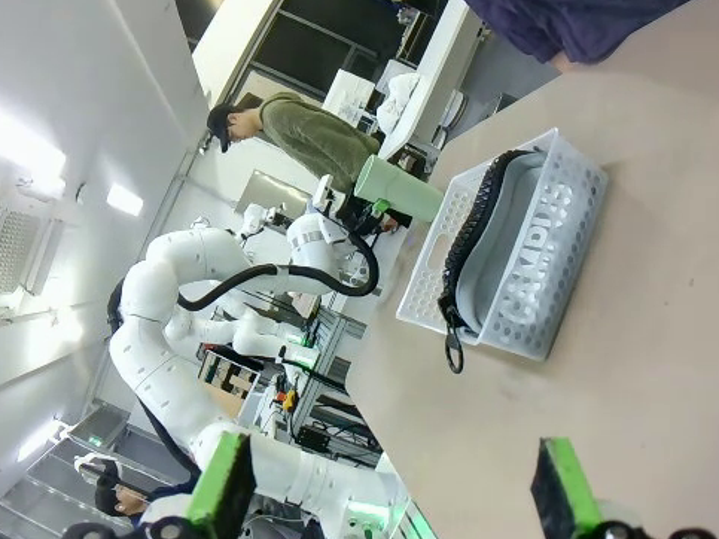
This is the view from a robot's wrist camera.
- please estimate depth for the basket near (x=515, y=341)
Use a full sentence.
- The camera is separated from the basket near (x=515, y=341) by 0.45 m.
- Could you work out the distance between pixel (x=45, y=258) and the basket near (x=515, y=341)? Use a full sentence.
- distance from pixel (x=45, y=258) to the basket near (x=515, y=341) is roughly 3.10 m
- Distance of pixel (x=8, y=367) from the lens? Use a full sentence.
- Looking through the camera, pixel (x=8, y=367) is about 2.85 m away.
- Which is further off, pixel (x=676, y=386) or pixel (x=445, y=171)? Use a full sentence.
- Of pixel (x=676, y=386) and pixel (x=445, y=171), the camera is farther from pixel (x=445, y=171).
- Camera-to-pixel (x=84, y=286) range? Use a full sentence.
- In camera coordinates, pixel (x=84, y=286) has a depth of 3.78 m.
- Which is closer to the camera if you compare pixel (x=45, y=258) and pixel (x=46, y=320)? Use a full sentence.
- For pixel (x=45, y=258) versus pixel (x=46, y=320), closer to the camera is pixel (x=45, y=258).
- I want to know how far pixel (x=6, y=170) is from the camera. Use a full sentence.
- In this image, the depth of pixel (x=6, y=170) is roughly 2.19 m.
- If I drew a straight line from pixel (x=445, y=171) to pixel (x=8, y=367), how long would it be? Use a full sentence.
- Pixel (x=8, y=367) lies at a distance from pixel (x=445, y=171) of about 3.06 m.
